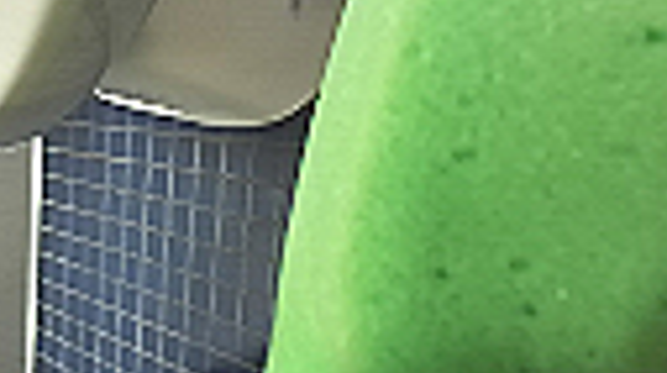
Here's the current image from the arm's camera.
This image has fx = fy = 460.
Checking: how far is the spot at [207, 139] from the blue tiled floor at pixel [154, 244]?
roughly 7.7 inches
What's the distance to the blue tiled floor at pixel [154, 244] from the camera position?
roughly 28.0 inches
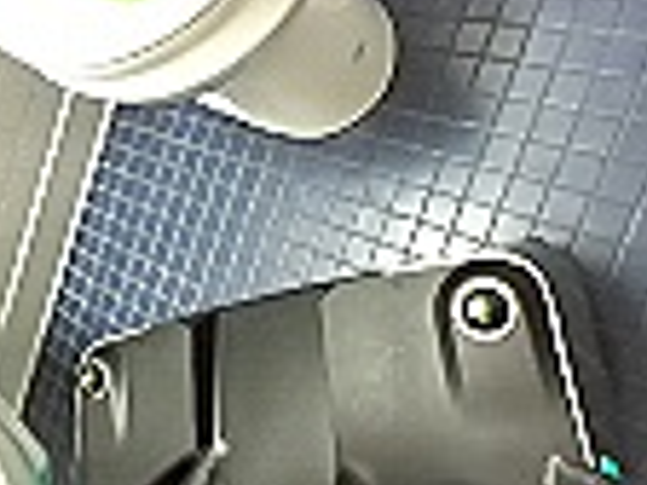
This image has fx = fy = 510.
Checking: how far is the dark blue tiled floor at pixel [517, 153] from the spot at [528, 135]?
roughly 1.1 inches
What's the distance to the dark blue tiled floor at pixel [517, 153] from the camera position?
roughly 29.1 inches
